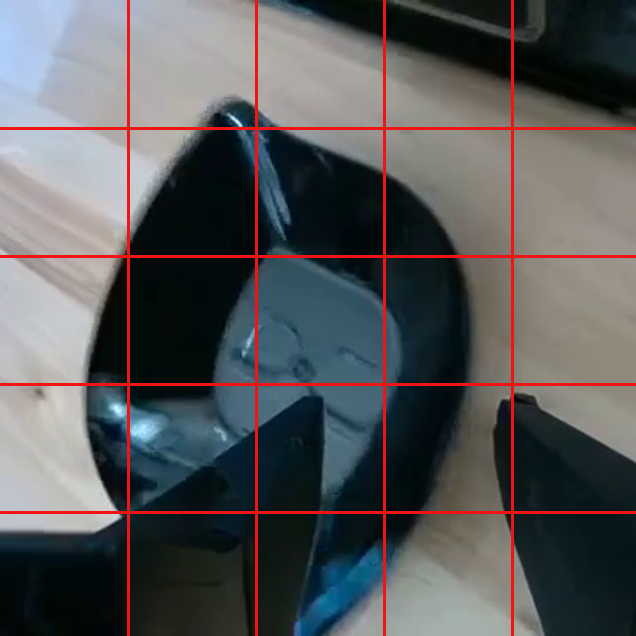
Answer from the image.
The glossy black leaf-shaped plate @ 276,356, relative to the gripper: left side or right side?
Left, judging by the image.
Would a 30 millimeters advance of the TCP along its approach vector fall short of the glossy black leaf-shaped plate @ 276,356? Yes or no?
no
